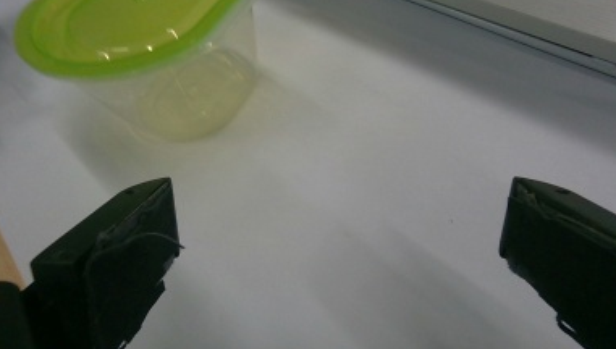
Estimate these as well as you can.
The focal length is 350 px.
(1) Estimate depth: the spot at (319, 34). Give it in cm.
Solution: 21.2 centimeters.
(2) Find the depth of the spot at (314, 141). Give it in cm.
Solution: 17.1 centimeters.
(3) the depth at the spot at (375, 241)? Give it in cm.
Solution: 14.1 centimeters.
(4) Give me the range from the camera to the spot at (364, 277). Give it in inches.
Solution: 5.3 inches.
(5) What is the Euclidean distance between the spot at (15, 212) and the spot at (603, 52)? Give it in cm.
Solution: 29.3 centimeters.
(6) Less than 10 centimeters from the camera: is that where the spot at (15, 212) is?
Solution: No.
